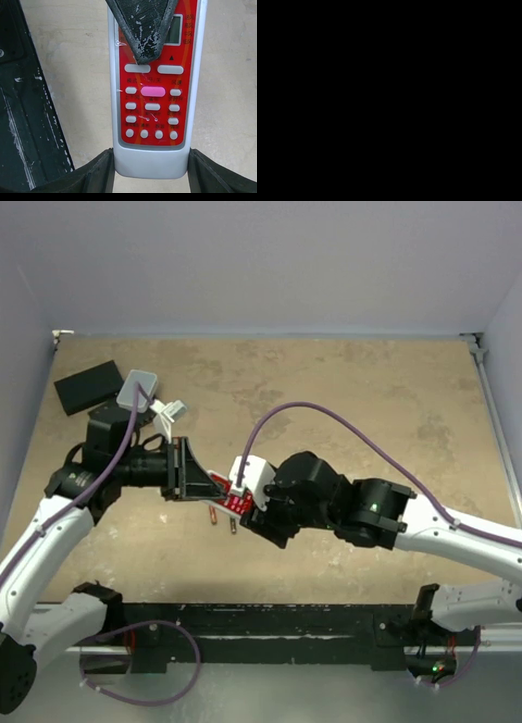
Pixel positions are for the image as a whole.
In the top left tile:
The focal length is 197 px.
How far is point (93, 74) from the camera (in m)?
0.34
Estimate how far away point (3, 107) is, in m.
0.31
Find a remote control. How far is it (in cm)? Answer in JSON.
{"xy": [153, 90], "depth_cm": 11.8}
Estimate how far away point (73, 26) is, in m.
0.34
